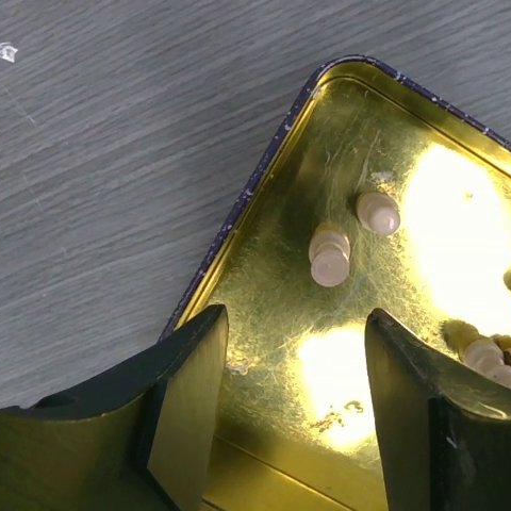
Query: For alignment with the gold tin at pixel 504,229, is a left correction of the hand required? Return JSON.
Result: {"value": false}
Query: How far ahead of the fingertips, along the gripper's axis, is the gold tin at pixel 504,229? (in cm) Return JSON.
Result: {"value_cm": 4.9}
